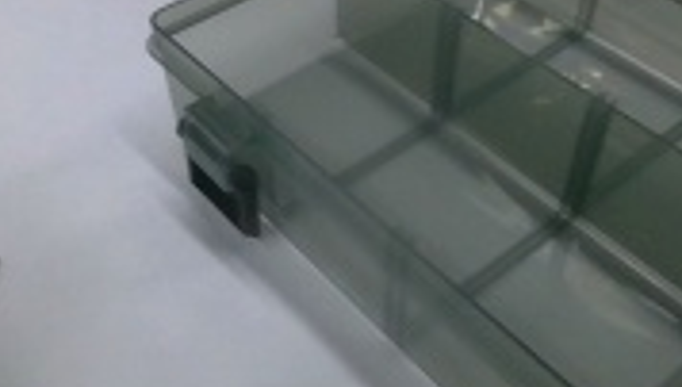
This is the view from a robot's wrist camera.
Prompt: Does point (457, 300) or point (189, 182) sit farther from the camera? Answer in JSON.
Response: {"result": "point (189, 182)"}

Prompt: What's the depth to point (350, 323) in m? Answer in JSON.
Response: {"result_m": 0.202}

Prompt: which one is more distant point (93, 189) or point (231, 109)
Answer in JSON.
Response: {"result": "point (93, 189)"}

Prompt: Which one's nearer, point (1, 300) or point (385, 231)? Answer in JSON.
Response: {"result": "point (385, 231)"}

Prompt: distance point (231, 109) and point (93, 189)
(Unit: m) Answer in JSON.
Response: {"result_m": 0.059}

